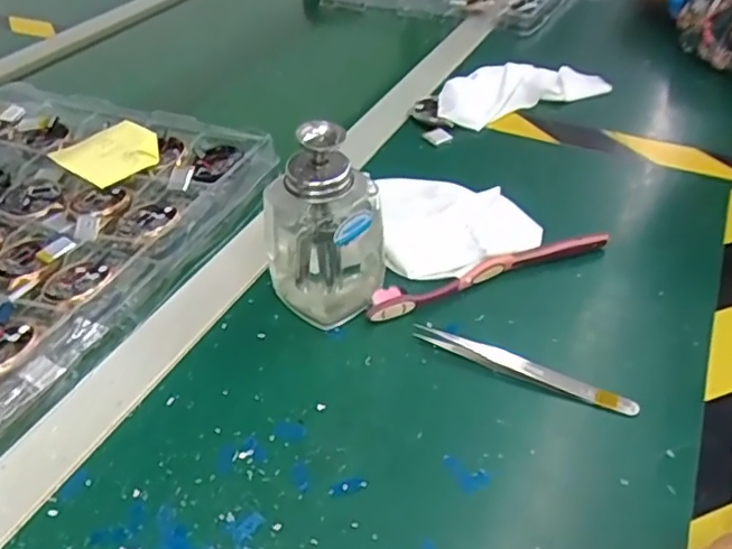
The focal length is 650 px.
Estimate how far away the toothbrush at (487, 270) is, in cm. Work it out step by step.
Opposite edges: (367, 310), (608, 239)
Physical size parallel to the image plane: about 16.7 cm
Size in pixels = sqrt((608 - 367)^2 + (310 - 239)^2) = 251 px
Distance from the camera = focal length * physical size / size in pixels = 650 * 16.7 / 251 = 43.2 cm
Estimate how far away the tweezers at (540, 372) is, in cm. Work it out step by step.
Opposite edges: (414, 329), (639, 410)
Physical size parallel to the image plane: about 13.6 cm
Size in pixels = sqrt((639 - 414)^2 + (410 - 329)^2) = 239 px
Distance from the camera = focal length * physical size / size in pixels = 650 * 13.6 / 239 = 37.0 cm
